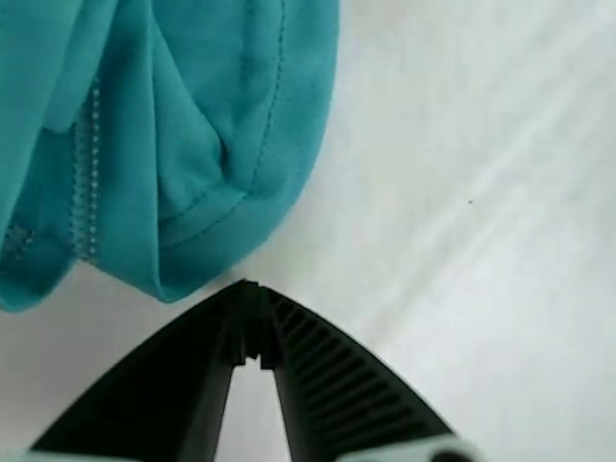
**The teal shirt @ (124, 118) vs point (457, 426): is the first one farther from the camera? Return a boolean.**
false

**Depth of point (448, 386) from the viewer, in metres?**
approximately 0.132 m

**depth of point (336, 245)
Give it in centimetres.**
approximately 12.2 cm

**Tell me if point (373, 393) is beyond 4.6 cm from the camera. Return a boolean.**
true

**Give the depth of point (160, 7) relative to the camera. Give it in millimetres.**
approximately 102 mm

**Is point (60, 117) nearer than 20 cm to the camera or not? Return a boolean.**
true

